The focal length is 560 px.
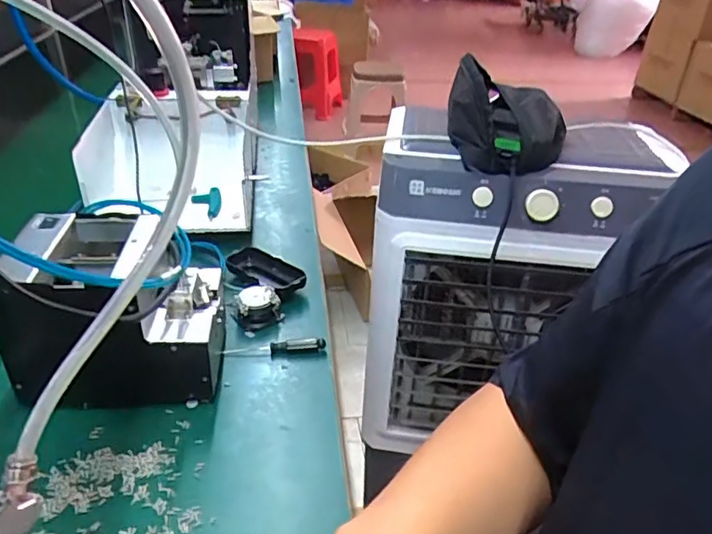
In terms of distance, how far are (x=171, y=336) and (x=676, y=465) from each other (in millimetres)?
423

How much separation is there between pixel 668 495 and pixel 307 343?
0.422m

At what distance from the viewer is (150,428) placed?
524mm

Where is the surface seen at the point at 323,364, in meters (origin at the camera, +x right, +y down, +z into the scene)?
(-0.036, 0.106, 0.614)

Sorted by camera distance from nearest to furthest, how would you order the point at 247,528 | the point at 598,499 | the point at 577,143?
1. the point at 598,499
2. the point at 247,528
3. the point at 577,143

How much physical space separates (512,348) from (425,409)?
19.3cm

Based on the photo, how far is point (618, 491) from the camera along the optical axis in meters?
0.278

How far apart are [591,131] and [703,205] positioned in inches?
22.83

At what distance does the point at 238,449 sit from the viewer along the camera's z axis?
0.507 metres

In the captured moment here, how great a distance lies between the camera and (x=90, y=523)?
44.2 centimetres

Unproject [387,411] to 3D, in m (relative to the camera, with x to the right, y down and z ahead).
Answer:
(0.052, 0.234, 0.913)

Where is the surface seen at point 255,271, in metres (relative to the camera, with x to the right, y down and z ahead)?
(-0.129, 0.005, 0.721)

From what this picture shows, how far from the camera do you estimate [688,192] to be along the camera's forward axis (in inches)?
11.50

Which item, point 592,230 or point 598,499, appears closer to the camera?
point 598,499

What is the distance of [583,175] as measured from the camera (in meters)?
0.721

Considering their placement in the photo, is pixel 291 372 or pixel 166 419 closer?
pixel 166 419

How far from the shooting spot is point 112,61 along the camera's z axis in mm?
415

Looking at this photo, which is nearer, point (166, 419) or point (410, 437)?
point (166, 419)

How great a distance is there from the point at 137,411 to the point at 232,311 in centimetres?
17.0

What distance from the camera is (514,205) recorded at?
2.290ft

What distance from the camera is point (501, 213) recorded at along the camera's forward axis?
2.293 feet

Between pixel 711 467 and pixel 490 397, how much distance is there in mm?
216

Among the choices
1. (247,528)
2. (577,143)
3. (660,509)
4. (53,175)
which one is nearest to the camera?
(660,509)
